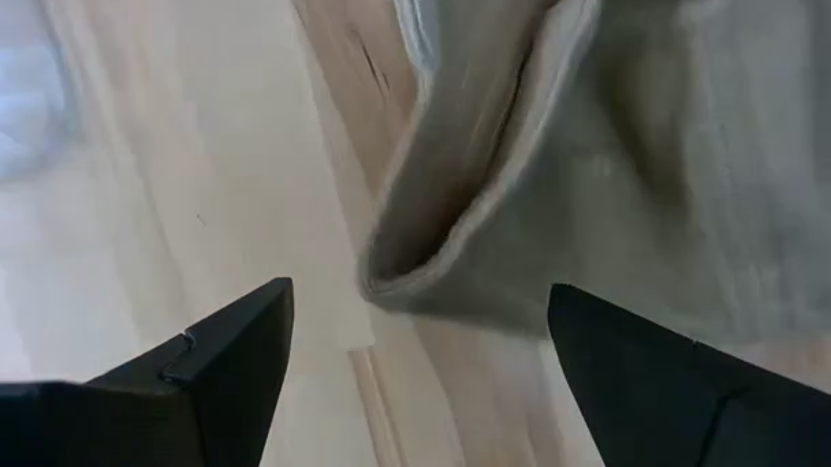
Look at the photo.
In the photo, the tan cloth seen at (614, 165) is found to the right of the gripper.
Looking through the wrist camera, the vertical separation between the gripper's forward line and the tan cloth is 25 millimetres up.
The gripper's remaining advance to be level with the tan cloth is 47 millimetres.
